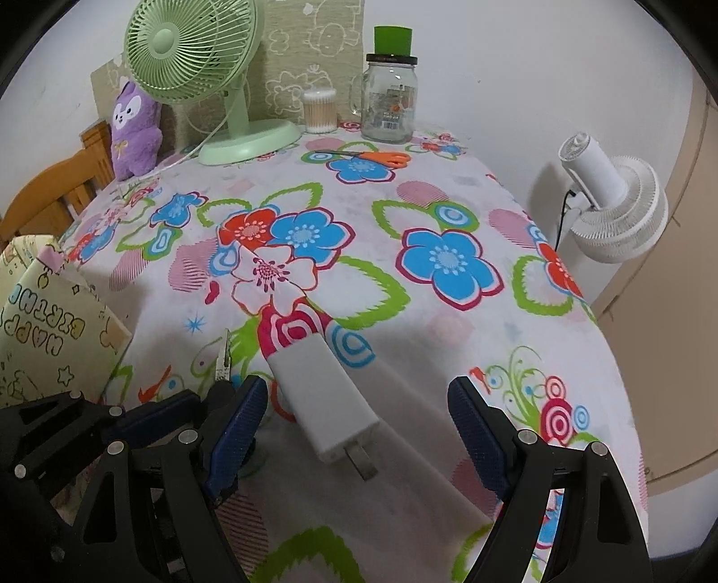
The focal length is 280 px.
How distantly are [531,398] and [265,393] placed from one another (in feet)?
0.459

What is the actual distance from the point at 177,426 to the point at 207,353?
1.93 inches

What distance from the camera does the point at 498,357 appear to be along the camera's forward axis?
0.145 meters

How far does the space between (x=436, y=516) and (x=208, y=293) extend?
0.189 metres

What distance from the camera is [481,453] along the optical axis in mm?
76

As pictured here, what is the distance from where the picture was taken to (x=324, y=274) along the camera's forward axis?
0.598 ft

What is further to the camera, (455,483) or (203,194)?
(203,194)

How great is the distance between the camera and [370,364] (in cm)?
14.2

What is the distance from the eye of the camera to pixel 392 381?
5.37 inches

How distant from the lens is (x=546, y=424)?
0.117 m

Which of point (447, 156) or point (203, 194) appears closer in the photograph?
point (203, 194)

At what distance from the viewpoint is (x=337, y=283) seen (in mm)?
178

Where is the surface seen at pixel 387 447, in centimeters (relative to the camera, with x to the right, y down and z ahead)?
(1.4, 6.5, 11.6)

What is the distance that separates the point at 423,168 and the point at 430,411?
0.276m

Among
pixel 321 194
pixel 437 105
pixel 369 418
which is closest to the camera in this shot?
pixel 369 418

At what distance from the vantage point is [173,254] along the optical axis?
20.0 cm

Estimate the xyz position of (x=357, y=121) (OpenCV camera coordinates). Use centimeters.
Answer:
(0.2, -34.7, 43.1)

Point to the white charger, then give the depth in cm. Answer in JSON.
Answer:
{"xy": [326, 404], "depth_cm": 9.3}
